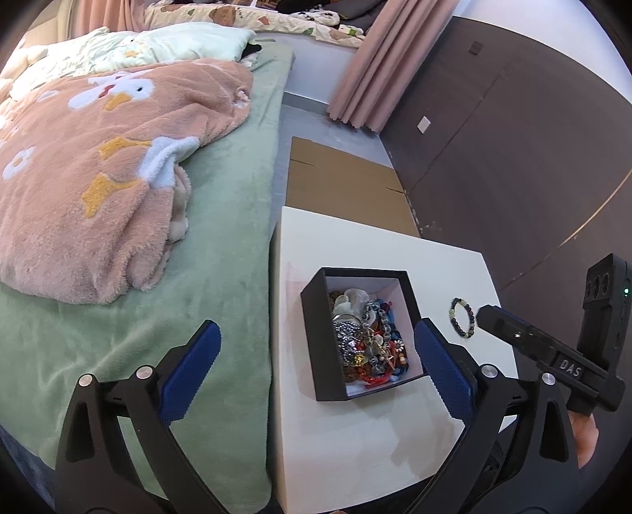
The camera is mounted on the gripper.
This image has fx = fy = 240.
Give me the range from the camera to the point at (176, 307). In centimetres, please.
About 20.4 cm.
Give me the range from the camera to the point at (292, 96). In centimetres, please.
About 145.5 cm.
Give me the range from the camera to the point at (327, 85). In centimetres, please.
About 140.0 cm.
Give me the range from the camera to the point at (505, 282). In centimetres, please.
About 66.9 cm.
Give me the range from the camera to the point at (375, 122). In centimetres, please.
About 153.6 cm.
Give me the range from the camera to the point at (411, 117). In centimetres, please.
About 132.9 cm.
